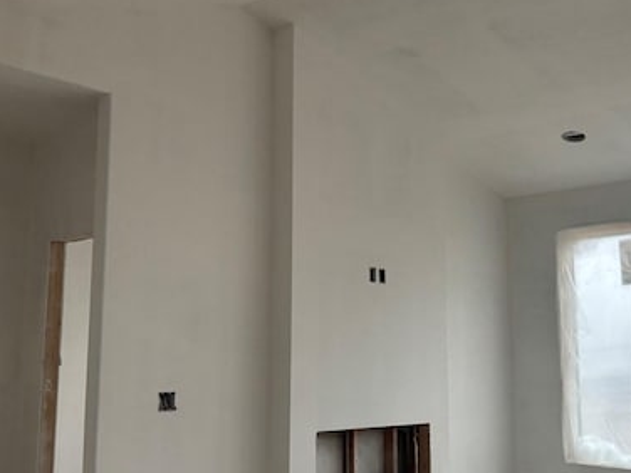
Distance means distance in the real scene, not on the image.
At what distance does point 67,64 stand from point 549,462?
196 inches

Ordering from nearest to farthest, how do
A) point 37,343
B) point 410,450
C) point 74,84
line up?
point 74,84, point 37,343, point 410,450

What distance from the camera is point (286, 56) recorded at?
501cm

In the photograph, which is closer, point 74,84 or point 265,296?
point 74,84

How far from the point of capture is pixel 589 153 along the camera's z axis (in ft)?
19.8

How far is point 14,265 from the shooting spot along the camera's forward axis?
5003mm

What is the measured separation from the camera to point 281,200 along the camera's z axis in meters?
4.88

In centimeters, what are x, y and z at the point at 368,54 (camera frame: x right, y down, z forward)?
(35, -121, 520)

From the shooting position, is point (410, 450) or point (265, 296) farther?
point (410, 450)

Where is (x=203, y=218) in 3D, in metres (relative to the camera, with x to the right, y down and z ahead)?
(-0.65, -0.10, 4.55)

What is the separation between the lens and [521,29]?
459 centimetres

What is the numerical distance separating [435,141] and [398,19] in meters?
1.53

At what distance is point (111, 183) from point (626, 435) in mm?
4421

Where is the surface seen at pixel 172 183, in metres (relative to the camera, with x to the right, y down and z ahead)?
(-0.81, -0.30, 4.40)

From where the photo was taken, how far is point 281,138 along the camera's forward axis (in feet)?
16.3

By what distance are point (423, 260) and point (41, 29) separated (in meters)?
3.08

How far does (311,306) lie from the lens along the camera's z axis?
4824 millimetres

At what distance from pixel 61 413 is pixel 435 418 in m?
5.08

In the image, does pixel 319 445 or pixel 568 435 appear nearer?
pixel 319 445

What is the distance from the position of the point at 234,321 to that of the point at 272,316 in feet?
0.95

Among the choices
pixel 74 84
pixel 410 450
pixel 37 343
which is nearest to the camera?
pixel 74 84

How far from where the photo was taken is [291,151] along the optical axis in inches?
192

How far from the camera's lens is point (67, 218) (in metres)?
4.77
